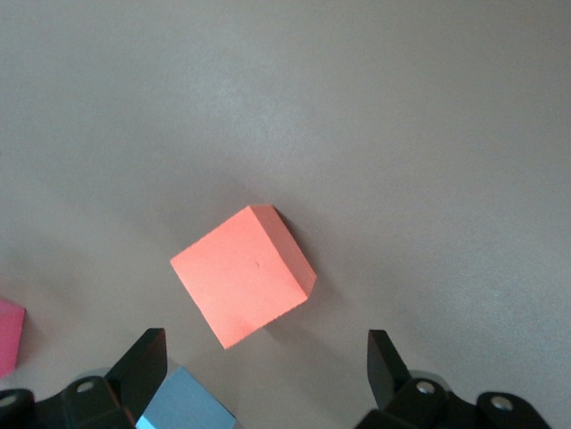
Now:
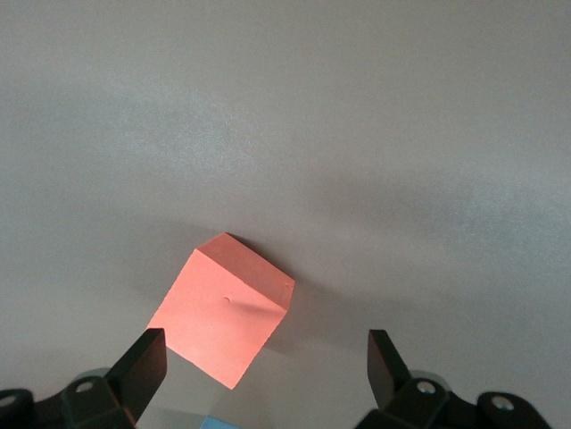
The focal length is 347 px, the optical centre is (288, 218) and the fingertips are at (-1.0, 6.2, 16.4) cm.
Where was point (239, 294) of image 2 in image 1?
[270, 264]
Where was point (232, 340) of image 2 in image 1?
[245, 303]
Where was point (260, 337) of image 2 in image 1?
[273, 311]
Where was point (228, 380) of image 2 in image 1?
[225, 338]
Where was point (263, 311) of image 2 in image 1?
[286, 289]
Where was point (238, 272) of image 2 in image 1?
[277, 244]
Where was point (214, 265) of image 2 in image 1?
[259, 228]
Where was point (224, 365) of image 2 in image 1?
[227, 323]
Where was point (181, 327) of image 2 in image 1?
[203, 272]
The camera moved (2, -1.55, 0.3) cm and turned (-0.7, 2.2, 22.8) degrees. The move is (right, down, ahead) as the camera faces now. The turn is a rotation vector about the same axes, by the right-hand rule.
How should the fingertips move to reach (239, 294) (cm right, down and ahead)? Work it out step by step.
Match in image 1: (270, 264)
Lens distortion: small
Corrected for the turn = (270, 264) rotated by (0.7, -2.2, -22.8) degrees = (275, 266)
Parallax in x = 275 - 239 = 36 px
Pixels from centre = 275 - 288 = -13 px
Depth = (focal length * move right - pixels from centre * move ahead) / parallax = (347 * 2 - (-13) * 0.3) / 36 = (694 - (-3.9)) / 36 = 697.9 / 36 = 19.4 cm
Right of the camera = (x - centre x) * depth / focal length = (239 - 288) * 19.4 / 347 = -2.7 cm
Down from the camera = (y - centre y) * depth / focal length = (294 - 218) * 19.4 / 347 = 4.2 cm
From the fingertips = (right, down, depth) - fingertips = (-2.7, 4.2, 19.4) - (-1.0, 6.2, 16.4) = (-1.7, -2.0, 3.0) cm
Between the fingers? no
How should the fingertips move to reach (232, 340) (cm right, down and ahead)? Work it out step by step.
Match in image 1: (245, 303)
Lens distortion: small
Corrected for the turn = (245, 303) rotated by (0.7, -2.2, -22.8) degrees = (267, 312)
Parallax in x = 267 - 232 = 35 px
Pixels from centre = 267 - 288 = -21 px
Depth = (focal length * move right - pixels from centre * move ahead) / parallax = (347 * 2 - (-21) * 0.3) / 35 = (694 - (-6.3)) / 35 = 700.3 / 35 = 20.0 cm
Right of the camera = (x - centre x) * depth / focal length = (232 - 288) * 20.0 / 347 = -3.2 cm
Down from the camera = (y - centre y) * depth / focal length = (340 - 218) * 20.0 / 347 = 7.0 cm
From the fingertips = (right, down, depth) - fingertips = (-3.2, 7.0, 20.0) - (-1.0, 6.2, 16.4) = (-2.2, 0.8, 3.6) cm
Between the fingers? no
